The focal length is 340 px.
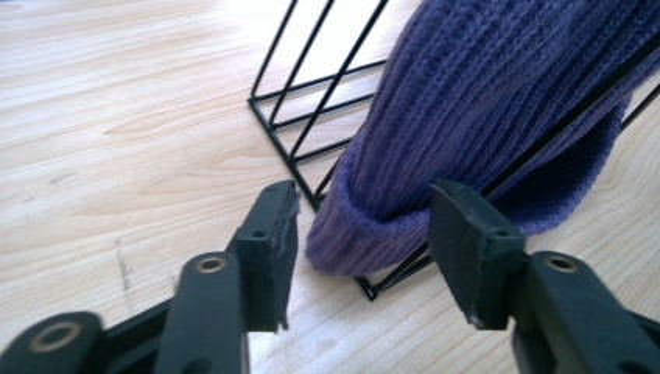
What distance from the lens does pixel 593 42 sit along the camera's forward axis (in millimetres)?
103

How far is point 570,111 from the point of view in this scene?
0.110 m

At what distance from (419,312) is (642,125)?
0.264m

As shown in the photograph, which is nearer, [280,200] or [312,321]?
[280,200]

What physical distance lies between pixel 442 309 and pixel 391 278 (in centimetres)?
3.6

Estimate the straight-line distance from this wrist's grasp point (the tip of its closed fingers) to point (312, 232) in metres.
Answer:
0.050

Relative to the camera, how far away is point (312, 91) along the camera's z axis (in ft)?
0.849

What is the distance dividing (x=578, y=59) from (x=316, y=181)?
5.63 inches

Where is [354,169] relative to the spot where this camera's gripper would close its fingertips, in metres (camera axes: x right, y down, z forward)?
(-0.001, -0.014, 0.012)

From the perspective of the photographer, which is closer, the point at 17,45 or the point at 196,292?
the point at 196,292

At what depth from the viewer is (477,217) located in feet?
0.259

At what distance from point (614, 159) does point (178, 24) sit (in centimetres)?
36.6

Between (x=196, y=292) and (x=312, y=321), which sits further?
(x=312, y=321)

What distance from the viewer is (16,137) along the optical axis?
206mm

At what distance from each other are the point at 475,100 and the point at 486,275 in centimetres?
5.5

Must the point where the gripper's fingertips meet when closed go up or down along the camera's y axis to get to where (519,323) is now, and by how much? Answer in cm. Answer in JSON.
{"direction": "down", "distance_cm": 2.2}

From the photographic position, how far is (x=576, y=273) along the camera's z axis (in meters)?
0.064

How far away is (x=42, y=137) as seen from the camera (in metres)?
0.209

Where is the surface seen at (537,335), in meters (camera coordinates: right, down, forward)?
(0.040, 0.029, 0.065)

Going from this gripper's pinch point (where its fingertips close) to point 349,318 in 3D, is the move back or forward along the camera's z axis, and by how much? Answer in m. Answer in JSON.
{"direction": "forward", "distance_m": 0.056}

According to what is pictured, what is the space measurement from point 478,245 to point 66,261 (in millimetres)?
193

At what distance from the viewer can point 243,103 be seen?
243mm

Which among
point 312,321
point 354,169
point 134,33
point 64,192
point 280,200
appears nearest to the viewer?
point 280,200

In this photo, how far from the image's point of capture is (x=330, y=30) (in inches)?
12.07

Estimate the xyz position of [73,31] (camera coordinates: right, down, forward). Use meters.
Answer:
(-0.205, -0.124, 0.268)

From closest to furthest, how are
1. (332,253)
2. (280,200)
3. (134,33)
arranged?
(280,200), (332,253), (134,33)

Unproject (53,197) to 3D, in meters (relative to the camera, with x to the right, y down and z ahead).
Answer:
(-0.155, 0.006, 0.188)
